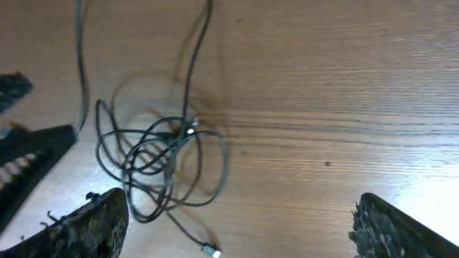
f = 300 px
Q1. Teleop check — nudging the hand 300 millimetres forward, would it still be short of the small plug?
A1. No.

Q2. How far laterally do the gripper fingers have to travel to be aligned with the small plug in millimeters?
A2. That's 43 millimetres to the left.

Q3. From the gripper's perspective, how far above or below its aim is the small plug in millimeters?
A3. Approximately 227 millimetres down.

